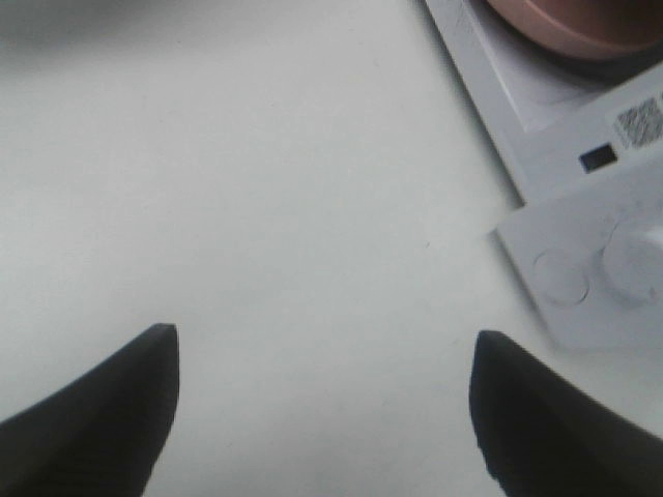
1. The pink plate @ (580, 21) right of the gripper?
yes
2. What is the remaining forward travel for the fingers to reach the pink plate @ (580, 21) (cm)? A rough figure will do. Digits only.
29
